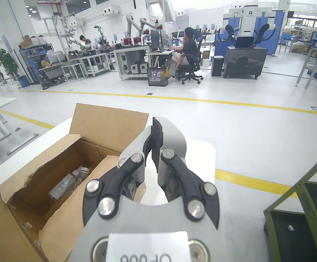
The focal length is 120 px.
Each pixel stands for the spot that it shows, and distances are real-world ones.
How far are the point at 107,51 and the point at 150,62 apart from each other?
2634 millimetres

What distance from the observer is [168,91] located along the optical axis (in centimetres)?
267.6

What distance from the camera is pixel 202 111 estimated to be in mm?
1880

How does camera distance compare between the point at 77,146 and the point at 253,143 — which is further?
the point at 253,143

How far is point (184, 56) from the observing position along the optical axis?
8.692 ft

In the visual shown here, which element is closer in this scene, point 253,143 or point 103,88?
point 253,143

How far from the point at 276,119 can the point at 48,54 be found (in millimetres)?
6557

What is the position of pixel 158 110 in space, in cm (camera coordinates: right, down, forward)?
(5.7, -27.6, 203.1)

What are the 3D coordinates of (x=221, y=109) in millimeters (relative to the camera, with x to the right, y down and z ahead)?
(1069, -280, 1858)

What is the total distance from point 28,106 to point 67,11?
203.89 inches

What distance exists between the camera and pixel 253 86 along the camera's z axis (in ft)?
8.029

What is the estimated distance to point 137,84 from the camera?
130.26 inches

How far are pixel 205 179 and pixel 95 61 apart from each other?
224.90 inches

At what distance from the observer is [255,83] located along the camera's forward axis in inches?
100.15

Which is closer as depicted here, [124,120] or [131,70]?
[124,120]

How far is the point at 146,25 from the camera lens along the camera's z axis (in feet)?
11.598

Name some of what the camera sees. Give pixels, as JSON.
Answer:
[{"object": "clear plastic bottle", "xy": [78, 179]}]

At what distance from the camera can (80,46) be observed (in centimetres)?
436.6
